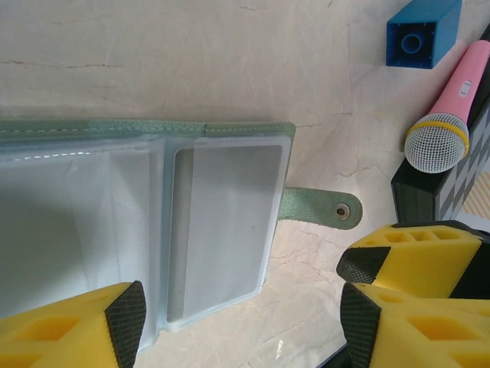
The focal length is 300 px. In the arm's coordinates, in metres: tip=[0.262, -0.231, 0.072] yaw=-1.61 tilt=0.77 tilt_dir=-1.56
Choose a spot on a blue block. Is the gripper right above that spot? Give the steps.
Blue block: at (423, 31)
Where the gripper would land: (163, 238)
Gap right in the picture ≈ 0.187 m
Gap up in the picture ≈ 0.081 m
Picture right, in the arm's axes = (cos(yaw), sin(yaw)) = (cos(-1.61), sin(-1.61)) = (-0.039, -0.999)
Picture up, in the arm's axes = (-sin(yaw), cos(yaw)) = (0.999, -0.039)
Move = gap right × picture right + gap up × picture up = 0.187 × (-0.039, -0.999) + 0.081 × (0.999, -0.039) = (0.074, -0.190) m
New position = tip + move = (0.262, -0.231) + (0.074, -0.190) = (0.336, -0.421) m
Length of the move = √(0.074² + (-0.190)²) = 0.204 m
Lined up (within 0.02 m)? 0.204 ≥ 0.02, so no
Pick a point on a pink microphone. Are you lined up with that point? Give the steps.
Pink microphone: at (438, 139)
Where the gripper would land: (163, 238)
Gap right in the picture ≈ 0.256 m
Gap up in the picture ≈ -0.003 m
Picture right, in the arm's axes = (cos(yaw), sin(yaw)) = (cos(-1.61), sin(-1.61)) = (-0.039, -0.999)
Picture up, in the arm's axes = (-sin(yaw), cos(yaw)) = (0.999, -0.039)
Move = gap right × picture right + gap up × picture up = 0.256 × (-0.039, -0.999) + (-0.003) × (0.999, -0.039) = (-0.013, -0.256) m
New position = tip + move = (0.262, -0.231) + (-0.013, -0.256) = (0.249, -0.487) m
Length of the move = √((-0.013)² + (-0.256)²) = 0.256 m
Lined up (within 0.02 m)? 0.256 ≥ 0.02, so no
